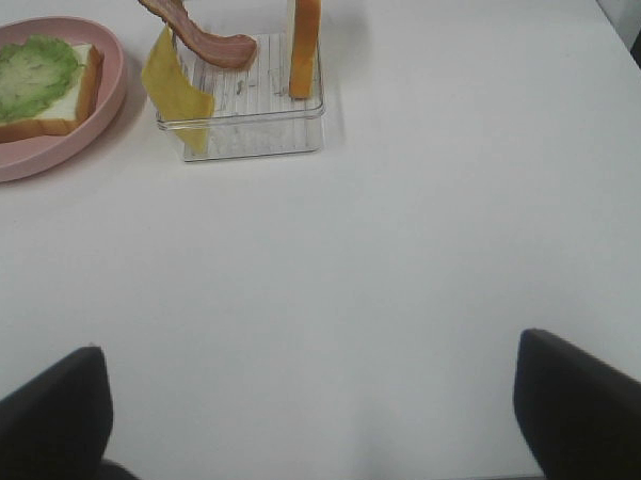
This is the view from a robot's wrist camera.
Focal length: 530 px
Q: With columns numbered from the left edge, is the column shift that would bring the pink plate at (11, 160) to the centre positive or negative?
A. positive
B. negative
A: A
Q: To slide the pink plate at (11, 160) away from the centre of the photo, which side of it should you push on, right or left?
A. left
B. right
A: B
